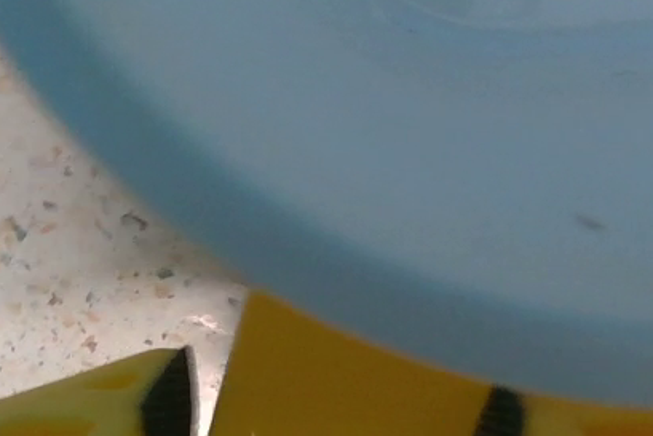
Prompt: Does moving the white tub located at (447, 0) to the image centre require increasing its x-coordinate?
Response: no

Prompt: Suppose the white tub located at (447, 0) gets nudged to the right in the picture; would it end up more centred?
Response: no

